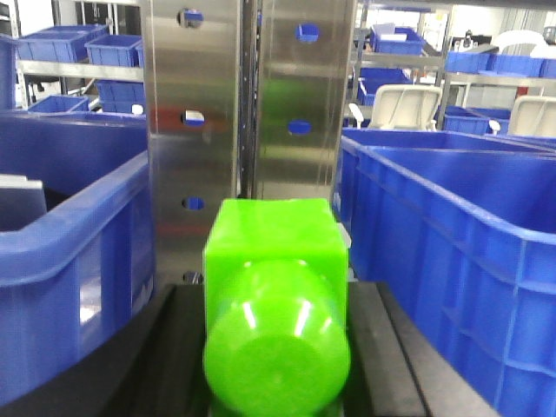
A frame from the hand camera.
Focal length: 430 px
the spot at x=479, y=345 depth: 262 mm.
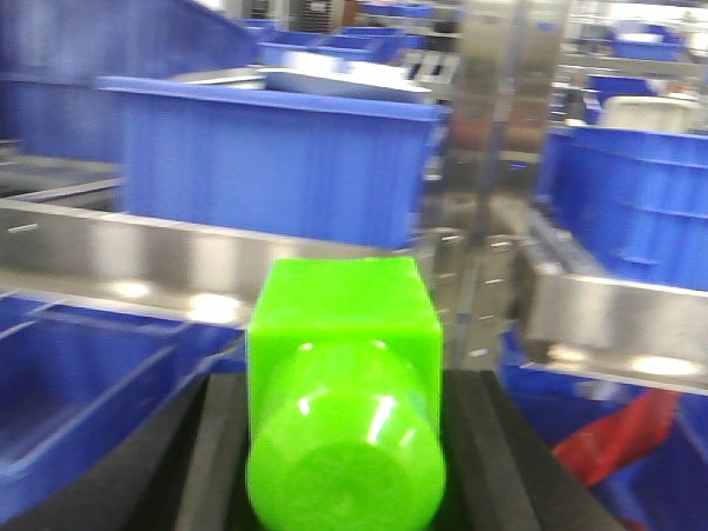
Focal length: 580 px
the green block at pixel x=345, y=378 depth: 85 mm.
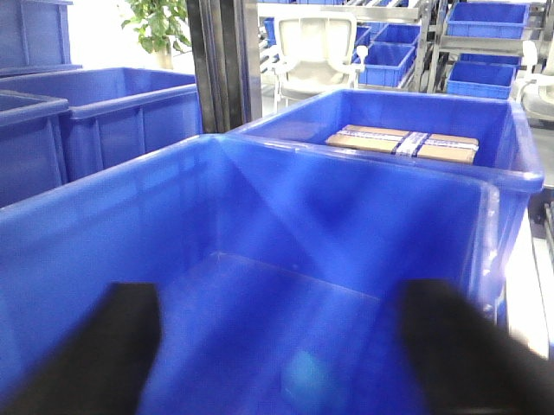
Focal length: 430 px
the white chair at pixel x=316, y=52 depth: 2166 mm.
